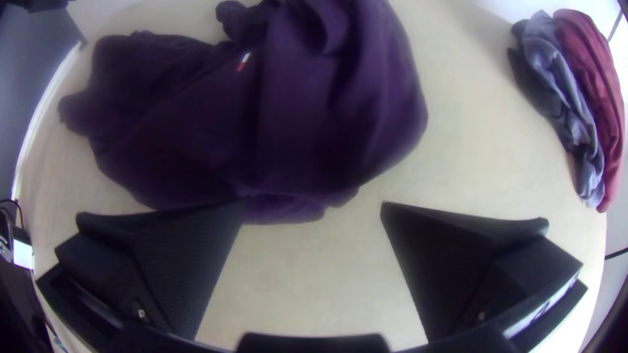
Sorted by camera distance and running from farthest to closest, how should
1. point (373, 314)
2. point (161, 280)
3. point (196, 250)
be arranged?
point (373, 314), point (196, 250), point (161, 280)

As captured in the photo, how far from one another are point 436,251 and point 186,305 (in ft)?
0.280

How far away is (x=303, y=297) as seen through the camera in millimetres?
113

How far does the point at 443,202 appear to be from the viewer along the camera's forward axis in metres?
0.131

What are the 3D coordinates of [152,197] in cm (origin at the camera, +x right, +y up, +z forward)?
(-11.0, -3.3, 12.1)

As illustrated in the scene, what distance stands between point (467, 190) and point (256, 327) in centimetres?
17.1

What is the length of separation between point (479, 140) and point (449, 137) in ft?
0.101

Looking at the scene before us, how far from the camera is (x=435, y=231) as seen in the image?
0.063 m

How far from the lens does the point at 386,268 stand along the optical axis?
118mm

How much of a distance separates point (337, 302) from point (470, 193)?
0.383ft

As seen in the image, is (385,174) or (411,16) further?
(411,16)

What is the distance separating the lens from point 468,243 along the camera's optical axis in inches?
1.86

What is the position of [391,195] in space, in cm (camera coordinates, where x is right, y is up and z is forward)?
(4.9, -3.0, 13.7)

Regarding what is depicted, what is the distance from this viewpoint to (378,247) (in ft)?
0.406

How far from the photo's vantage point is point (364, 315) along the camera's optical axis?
10.6 centimetres

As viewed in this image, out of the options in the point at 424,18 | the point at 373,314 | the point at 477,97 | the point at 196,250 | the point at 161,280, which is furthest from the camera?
the point at 424,18

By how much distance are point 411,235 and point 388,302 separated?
0.217 feet

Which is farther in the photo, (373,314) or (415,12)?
(415,12)

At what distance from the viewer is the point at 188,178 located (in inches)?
4.86

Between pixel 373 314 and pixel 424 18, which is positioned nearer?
pixel 373 314

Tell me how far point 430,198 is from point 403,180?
23 millimetres

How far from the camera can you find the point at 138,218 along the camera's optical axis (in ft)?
0.155

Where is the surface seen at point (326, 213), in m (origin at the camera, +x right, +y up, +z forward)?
(0.007, -0.039, 0.135)
